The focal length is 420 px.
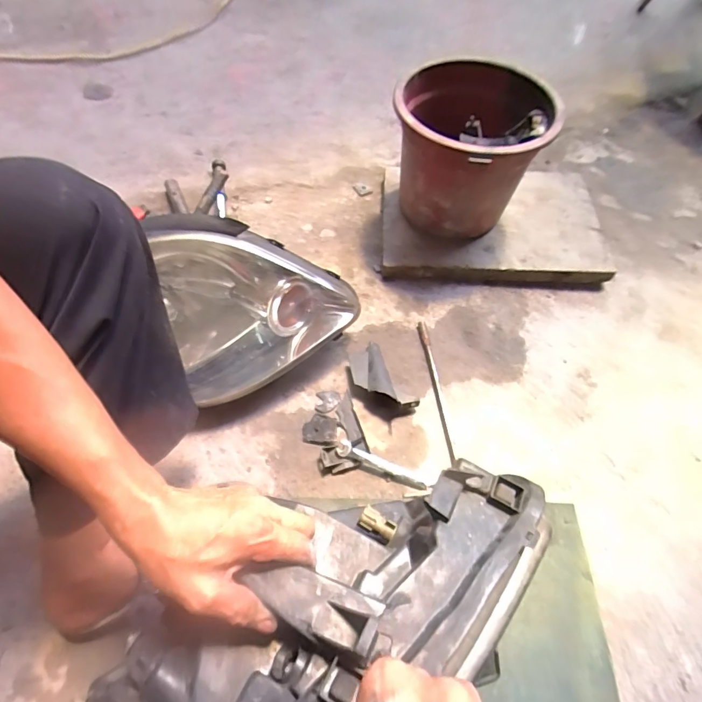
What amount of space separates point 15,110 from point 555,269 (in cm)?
111.2

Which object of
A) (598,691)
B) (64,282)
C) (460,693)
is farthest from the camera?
(598,691)

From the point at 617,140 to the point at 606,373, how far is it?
726 millimetres

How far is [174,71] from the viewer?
3.063 ft

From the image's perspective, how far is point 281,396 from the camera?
0.676m

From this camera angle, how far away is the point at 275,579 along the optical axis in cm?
31.8

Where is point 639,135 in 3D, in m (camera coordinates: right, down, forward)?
(0.755, -0.564, 1.109)

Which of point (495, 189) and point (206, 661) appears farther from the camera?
point (495, 189)

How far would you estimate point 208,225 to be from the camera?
0.552 m

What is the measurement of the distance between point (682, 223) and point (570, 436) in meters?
0.634

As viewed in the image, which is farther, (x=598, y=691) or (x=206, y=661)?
(x=598, y=691)

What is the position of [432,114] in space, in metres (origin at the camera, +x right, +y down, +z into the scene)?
(0.156, -0.456, 0.815)

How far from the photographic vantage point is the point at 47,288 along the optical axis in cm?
31.6

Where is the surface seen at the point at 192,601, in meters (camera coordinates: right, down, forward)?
(-0.105, 0.167, 0.282)

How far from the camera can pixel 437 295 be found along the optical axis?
78.9cm

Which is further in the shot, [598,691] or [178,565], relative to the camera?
[598,691]

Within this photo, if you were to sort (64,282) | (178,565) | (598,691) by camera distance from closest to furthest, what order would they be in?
1. (178,565)
2. (64,282)
3. (598,691)

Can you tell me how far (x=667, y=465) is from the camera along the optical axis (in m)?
0.651

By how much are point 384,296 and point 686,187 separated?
0.831 m

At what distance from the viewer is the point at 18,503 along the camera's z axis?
571 mm

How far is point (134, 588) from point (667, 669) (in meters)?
0.645

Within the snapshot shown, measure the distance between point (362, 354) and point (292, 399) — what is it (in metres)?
0.137

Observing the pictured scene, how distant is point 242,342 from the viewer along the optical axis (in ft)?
2.048
